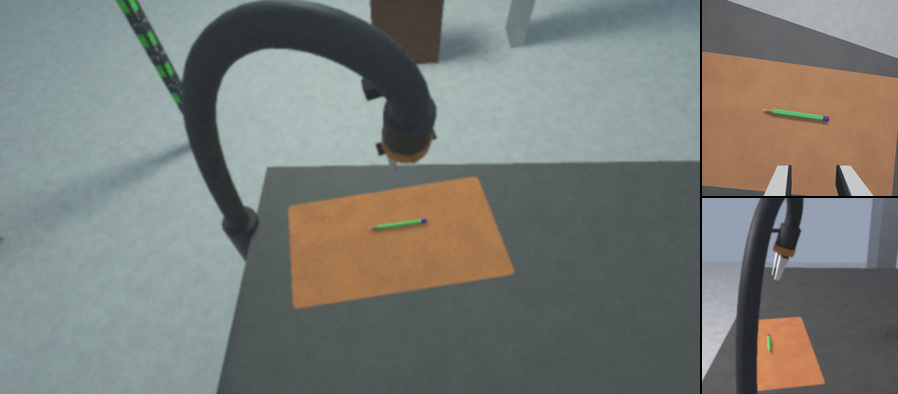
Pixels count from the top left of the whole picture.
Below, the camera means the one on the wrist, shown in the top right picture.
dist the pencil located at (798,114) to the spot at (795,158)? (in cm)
9.3 centimetres
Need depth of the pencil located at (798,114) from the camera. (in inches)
16.0 inches
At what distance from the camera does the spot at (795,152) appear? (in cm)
41.0 centimetres
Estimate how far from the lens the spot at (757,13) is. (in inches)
16.6 inches
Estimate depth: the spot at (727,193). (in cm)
39.6 centimetres
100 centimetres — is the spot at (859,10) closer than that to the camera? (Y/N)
N
